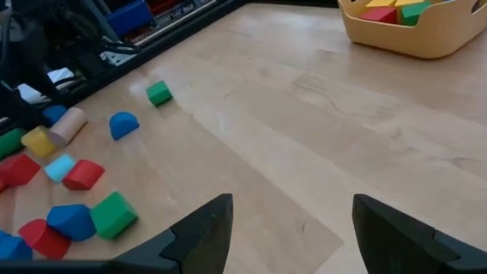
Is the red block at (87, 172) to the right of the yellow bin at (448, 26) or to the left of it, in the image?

left

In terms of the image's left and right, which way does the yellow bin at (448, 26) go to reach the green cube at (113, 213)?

left

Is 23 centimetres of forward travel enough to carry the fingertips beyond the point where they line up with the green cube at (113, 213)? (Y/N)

Y.

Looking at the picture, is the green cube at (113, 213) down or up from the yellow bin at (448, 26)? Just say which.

down

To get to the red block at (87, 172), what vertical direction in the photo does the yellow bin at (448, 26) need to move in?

down

